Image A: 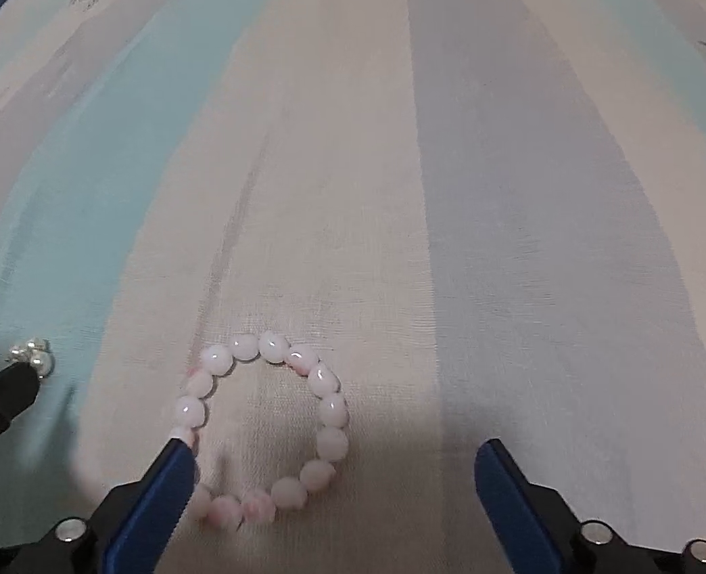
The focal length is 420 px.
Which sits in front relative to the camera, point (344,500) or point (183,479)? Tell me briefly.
Point (183,479), it seems.
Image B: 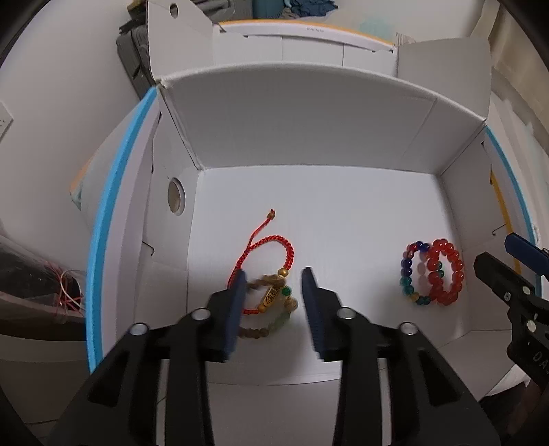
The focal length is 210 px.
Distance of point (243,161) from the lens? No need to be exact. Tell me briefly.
About 0.22 m from the camera.
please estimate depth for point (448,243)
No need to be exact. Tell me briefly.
Roughly 0.18 m.
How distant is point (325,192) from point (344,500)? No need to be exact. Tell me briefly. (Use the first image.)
I'd say 0.14 m.
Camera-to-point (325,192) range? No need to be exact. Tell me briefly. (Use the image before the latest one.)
I'd say 0.20 m.
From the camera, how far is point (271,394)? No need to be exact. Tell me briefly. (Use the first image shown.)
Roughly 0.15 m.
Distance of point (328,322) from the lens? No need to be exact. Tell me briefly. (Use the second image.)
That's 0.08 m.
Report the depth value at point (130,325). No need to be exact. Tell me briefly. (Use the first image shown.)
It's roughly 0.17 m from the lens.
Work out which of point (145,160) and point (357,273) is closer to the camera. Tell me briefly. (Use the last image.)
Point (145,160), it seems.
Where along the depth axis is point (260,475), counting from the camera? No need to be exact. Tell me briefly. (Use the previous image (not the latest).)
Close to 0.13 m.
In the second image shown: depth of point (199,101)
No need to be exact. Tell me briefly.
0.14 m, roughly.
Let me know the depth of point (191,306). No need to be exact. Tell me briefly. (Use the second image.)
I'd say 0.17 m.
